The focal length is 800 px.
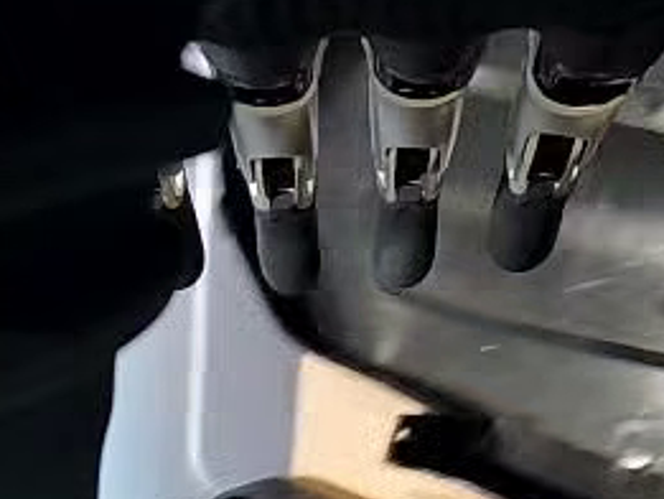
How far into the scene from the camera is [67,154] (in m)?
0.058

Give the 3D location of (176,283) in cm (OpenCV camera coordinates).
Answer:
(-1.4, 0.3, 7.2)

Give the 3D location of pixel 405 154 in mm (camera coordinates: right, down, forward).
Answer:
(14, -18, 162)

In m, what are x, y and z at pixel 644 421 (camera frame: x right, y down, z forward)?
(0.084, 0.046, 0.210)

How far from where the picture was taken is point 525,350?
0.238 meters

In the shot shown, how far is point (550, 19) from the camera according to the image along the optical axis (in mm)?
85

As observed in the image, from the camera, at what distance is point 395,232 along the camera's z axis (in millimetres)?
175

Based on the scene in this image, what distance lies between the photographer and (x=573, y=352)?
226 mm

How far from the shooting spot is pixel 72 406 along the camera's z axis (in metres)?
0.066

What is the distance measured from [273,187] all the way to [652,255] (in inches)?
4.19

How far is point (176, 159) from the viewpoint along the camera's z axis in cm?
6.7

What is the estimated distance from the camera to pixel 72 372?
0.064 metres

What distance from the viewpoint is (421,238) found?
6.85 inches
